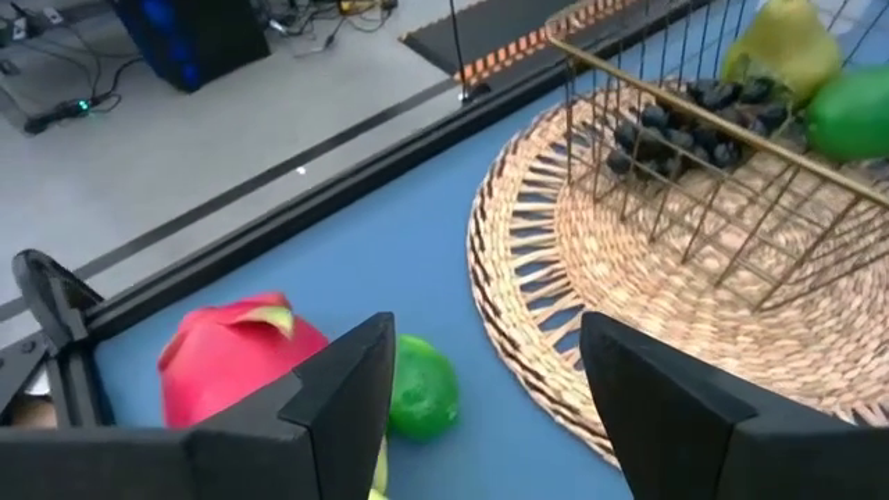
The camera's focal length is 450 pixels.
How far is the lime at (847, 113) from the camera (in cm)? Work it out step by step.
Physical span ≈ 6.5 cm
Edges: (847, 71), (847, 160)
Span in the image = 160 - 71 = 89 px
Distance = focal length · physical span / span in the image = 450 · 6.5 / 89 = 32.9 cm
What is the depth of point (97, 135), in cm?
199.7
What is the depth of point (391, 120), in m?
1.829
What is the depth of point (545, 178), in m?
0.369
